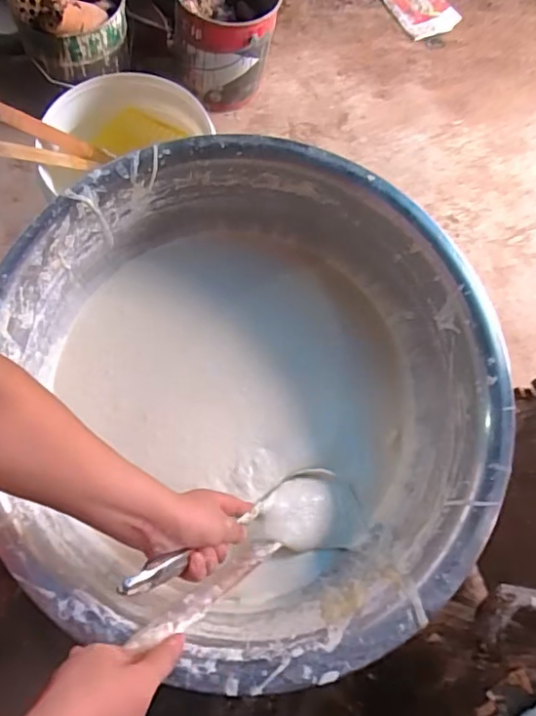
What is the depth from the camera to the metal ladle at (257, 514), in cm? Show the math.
Edges: (120, 584), (332, 528)
Actual size across the view ≈ 21.7 cm
Apparent size = √((332 − 120)² + (584 − 528)²) = 219 px
Focal length ≈ 550 px
Distance = focal length × actual size ÷ apparent size = 550 × 21.7 ÷ 219 = 54.5 cm
